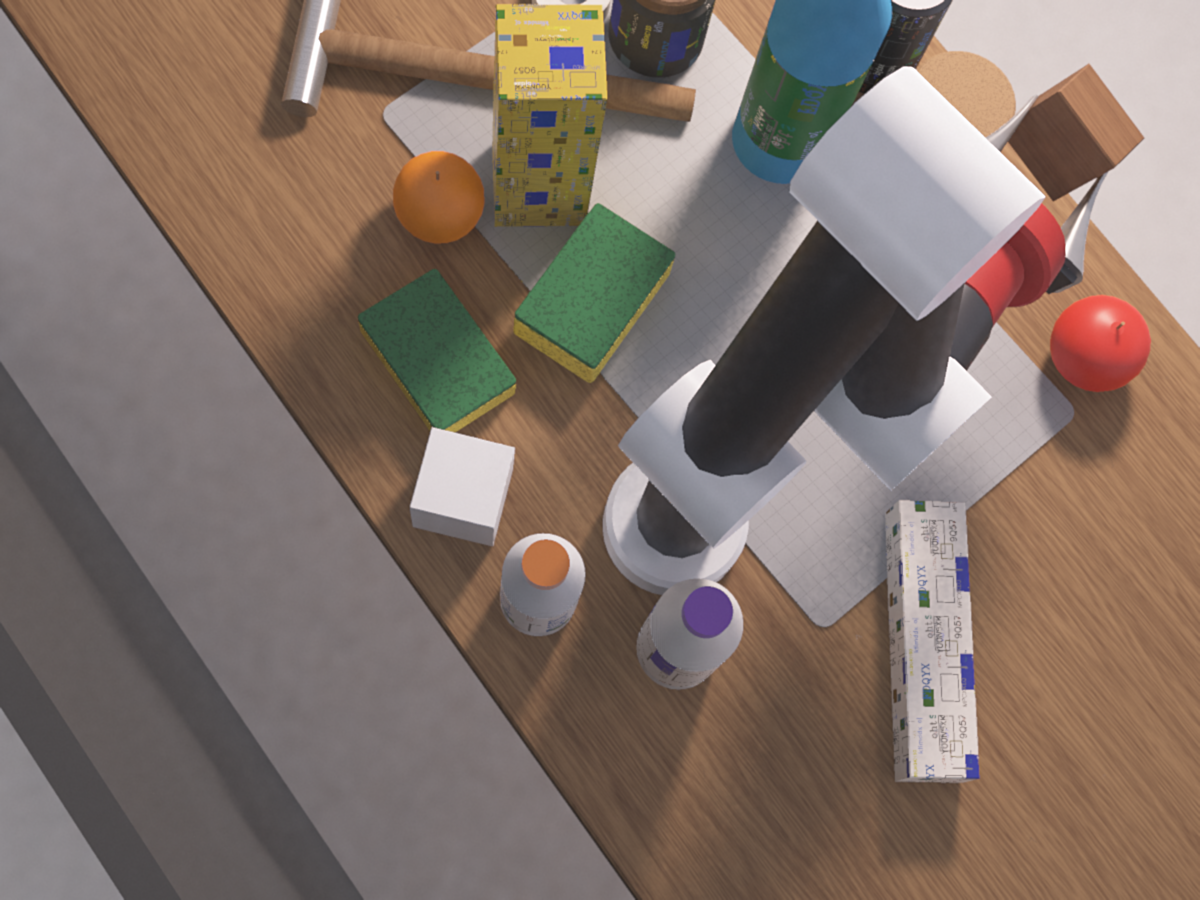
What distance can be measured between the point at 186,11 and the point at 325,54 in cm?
12.0

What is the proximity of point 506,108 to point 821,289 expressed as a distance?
334 mm

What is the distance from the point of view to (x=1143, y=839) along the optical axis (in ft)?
3.533

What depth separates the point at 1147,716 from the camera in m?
1.101

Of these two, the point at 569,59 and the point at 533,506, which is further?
the point at 533,506

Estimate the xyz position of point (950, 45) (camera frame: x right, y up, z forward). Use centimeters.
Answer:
(48.7, 56.2, 216.9)

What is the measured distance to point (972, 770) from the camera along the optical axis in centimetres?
103.9

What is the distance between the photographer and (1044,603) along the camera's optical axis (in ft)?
3.666

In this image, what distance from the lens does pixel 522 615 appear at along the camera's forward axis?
1.020m

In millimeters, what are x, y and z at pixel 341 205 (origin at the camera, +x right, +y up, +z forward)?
(-192, 181, 1159)

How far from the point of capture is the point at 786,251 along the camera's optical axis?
1174 mm

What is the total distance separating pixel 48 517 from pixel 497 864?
792 mm

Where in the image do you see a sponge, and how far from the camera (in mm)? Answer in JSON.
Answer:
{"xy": [593, 292], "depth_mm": 1112}

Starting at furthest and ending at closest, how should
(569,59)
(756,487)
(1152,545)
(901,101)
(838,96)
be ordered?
(1152,545), (838,96), (569,59), (756,487), (901,101)

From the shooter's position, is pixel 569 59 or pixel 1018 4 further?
pixel 1018 4

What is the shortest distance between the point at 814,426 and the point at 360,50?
438mm

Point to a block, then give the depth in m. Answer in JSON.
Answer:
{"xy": [462, 486], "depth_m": 1.048}

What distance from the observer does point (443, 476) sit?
3.442 feet

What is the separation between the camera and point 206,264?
1138 mm
